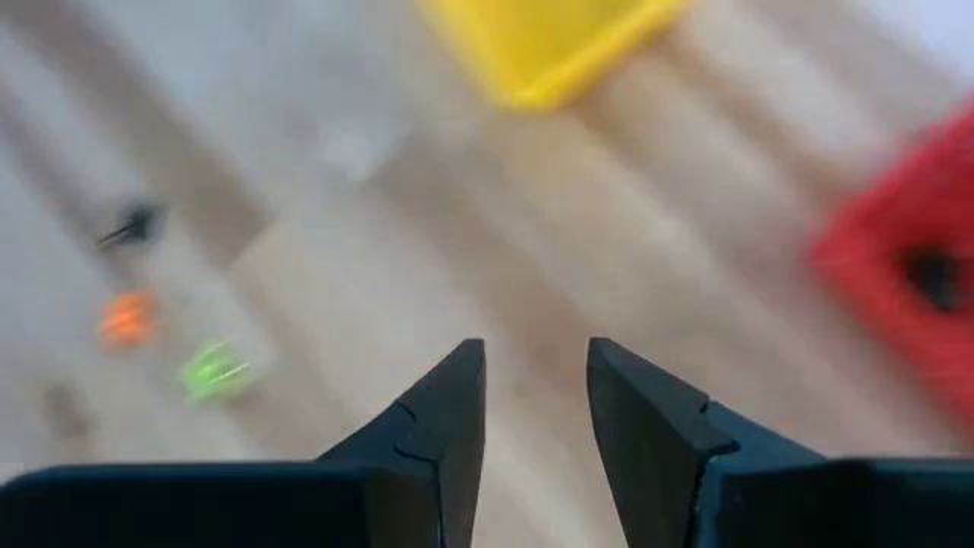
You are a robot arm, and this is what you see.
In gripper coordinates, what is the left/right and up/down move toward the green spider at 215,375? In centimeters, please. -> 15.1 cm left, 7.6 cm down
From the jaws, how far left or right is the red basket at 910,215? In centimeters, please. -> 15.9 cm right
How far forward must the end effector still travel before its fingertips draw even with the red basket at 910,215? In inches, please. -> approx. 4.0 in
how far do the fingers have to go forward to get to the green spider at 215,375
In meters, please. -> approx. 0.114 m
